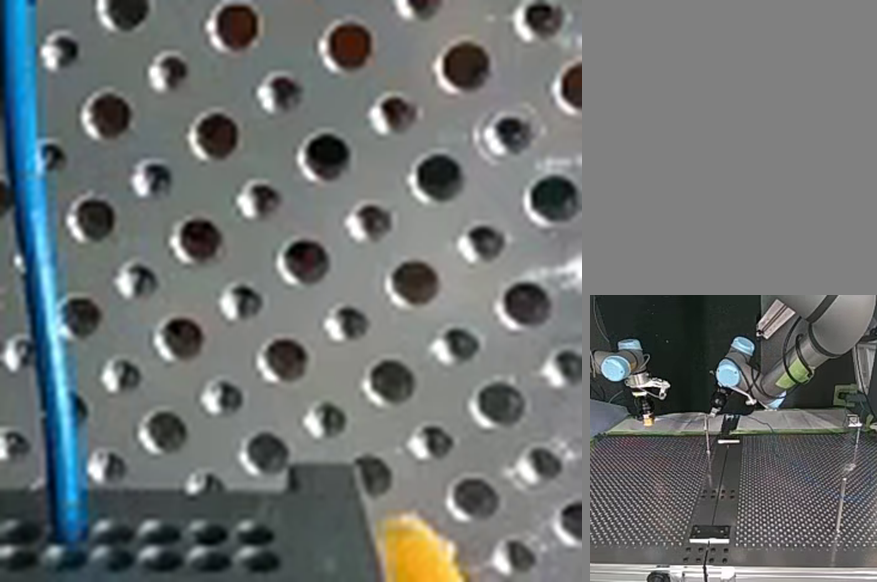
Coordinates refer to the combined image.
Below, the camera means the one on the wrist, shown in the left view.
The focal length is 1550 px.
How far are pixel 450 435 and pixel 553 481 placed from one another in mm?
21

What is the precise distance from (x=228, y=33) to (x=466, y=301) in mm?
65

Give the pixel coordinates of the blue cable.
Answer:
[18, 12]

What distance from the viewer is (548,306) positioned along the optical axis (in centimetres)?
28.7

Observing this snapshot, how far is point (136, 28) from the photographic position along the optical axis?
0.279m

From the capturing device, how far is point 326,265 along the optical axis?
289 millimetres

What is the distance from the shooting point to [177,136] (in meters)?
0.282

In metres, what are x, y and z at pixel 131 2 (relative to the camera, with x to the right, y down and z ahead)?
(-0.029, -0.052, 0.278)

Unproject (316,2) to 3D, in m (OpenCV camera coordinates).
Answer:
(0.004, -0.050, 0.272)

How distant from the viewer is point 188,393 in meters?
0.298

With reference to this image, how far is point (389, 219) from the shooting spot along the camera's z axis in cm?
28.5

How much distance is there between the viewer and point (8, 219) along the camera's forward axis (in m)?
0.290

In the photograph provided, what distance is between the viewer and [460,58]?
0.911 ft

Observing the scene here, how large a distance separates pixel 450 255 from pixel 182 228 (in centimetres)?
4.9
